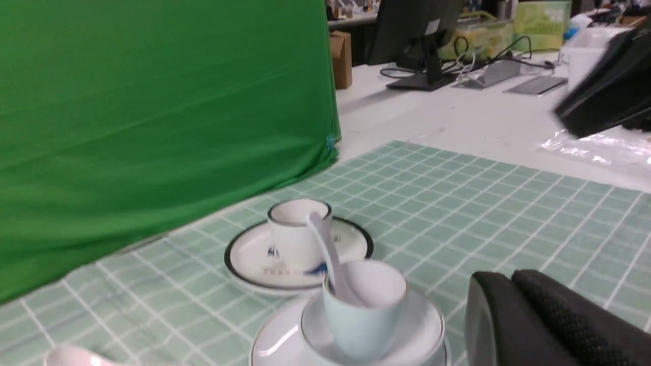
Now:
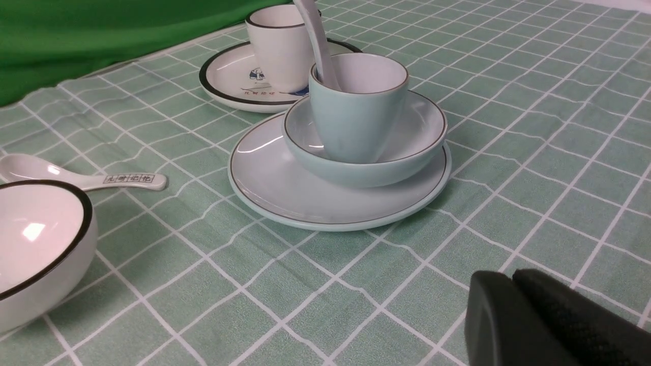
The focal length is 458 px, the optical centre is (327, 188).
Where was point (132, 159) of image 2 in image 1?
[162, 345]
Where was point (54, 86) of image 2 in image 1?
[93, 264]
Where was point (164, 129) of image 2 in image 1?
[190, 312]
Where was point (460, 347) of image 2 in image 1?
out of view
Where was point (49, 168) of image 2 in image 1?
[91, 359]
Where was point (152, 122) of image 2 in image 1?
[180, 304]
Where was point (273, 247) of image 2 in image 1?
out of view
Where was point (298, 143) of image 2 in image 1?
[313, 343]
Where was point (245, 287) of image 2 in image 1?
out of view
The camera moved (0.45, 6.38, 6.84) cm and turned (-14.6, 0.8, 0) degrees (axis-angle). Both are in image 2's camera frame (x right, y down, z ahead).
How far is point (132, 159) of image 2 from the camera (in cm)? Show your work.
Match in image 1: (162, 345)
Lens distortion: small
With the camera's turn undone = (162, 345) rotated by (14.6, -0.8, 0) degrees = (163, 223)
Disparity in y = 223 − 159 = 64 px
Pixels from centre = 223 − 188 = 35 px
Depth = (focal length × move down − pixels from centre × move ahead) ÷ disparity = (458 × 6.38 − 35 × 6.84) ÷ 64 = (2922.04 − 239.4) ÷ 64 = 2682.64 ÷ 64 = 41.9 cm
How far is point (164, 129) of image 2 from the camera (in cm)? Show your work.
Match in image 1: (190, 312)
Lens distortion: small
With the camera's turn undone = (190, 312) rotated by (14.6, -0.8, 0) degrees = (188, 193)
Disparity in y = 193 − 129 = 64 px
Pixels from centre = 193 − 188 = 5 px
Depth = (focal length × move down − pixels from centre × move ahead) ÷ disparity = (458 × 6.38 − 5 × 6.84) ÷ 64 = (2922.04 − 34.2) ÷ 64 = 2887.84 ÷ 64 = 45.1 cm
